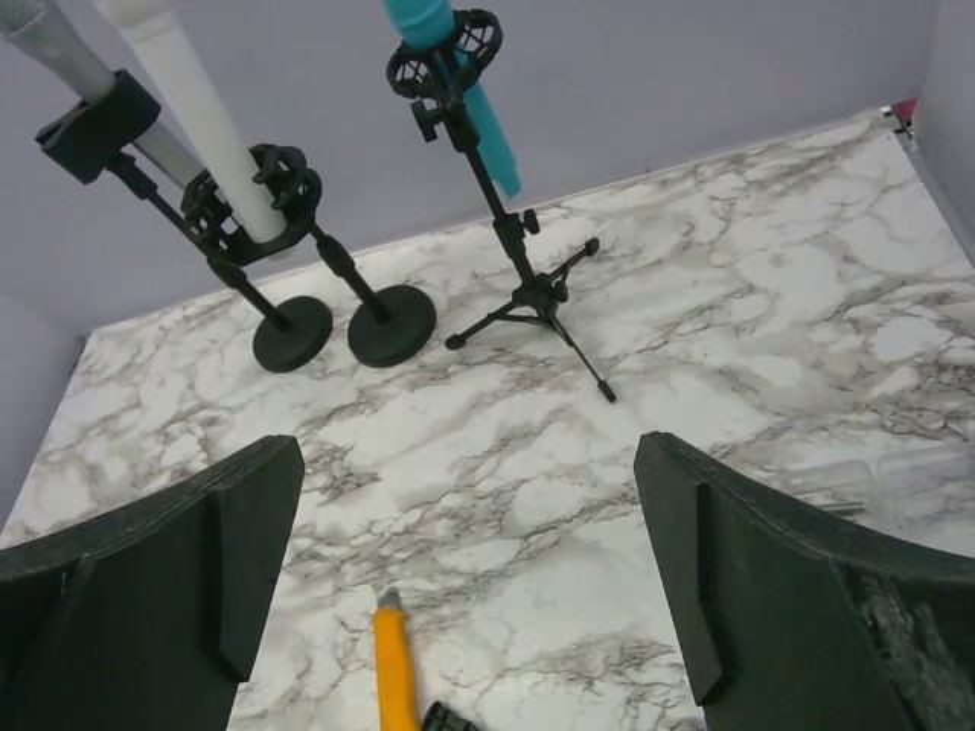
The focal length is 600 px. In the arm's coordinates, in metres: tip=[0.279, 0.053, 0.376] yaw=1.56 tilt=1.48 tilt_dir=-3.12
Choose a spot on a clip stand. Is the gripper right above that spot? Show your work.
Clip stand: at (434, 75)
Where the gripper would land: (657, 664)
Error right in the picture ≈ -0.069 m
Error up in the picture ≈ 0.364 m
Picture right, in the arm's axes = (cos(yaw), sin(yaw)) = (cos(1.56), sin(1.56)) = (0.011, 1.000)
Picture up, in the arm's axes = (-sin(yaw), cos(yaw)) = (-1.000, 0.011)
Move = error right · picture right + error up · picture up = -0.069 · (0.011, 1.000) + 0.364 · (-1.000, 0.011) = (-0.365, -0.065) m
Target = tip + move = (0.279, 0.053) + (-0.365, -0.065) = (-0.086, -0.012) m
Length of the move = √((-0.365)² + (-0.065)²) = 0.371 m
Lined up (within 0.02 m)? 0.371 ≥ 0.02, so no
